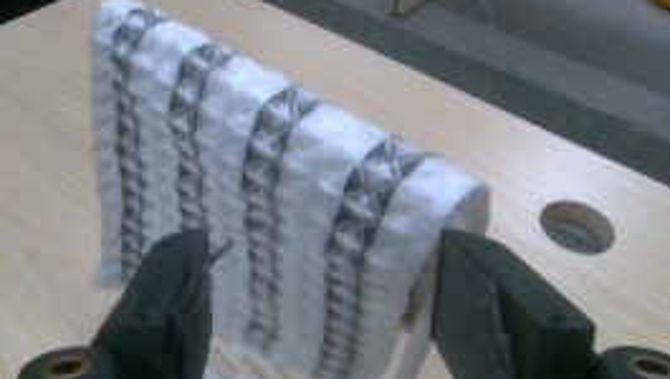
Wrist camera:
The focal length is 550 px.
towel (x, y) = (243, 170)
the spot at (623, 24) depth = 187.2 centimetres
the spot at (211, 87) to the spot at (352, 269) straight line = 6.8 centimetres
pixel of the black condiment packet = not in the image
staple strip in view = false
